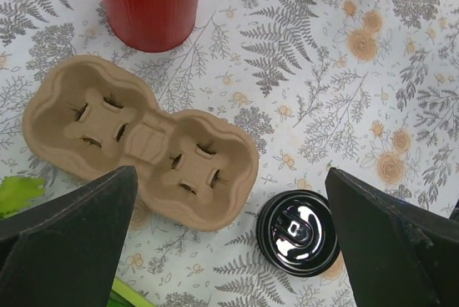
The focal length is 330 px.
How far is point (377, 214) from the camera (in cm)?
9.8
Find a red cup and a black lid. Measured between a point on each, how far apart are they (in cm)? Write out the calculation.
Red cup: pixel (151, 3), depth ≈ 28.7 cm
Black lid: pixel (295, 233), depth ≈ 35.7 cm
Difference across the image ≈ 26.3 cm
Depth difference = 35.7 - 28.7 = 7.0 cm
Straight-line distance = √(difference across the image² + depth difference²) = √(26.3² + 7.0²) = 27.2 cm
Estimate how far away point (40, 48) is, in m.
0.364
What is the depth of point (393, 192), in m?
0.426
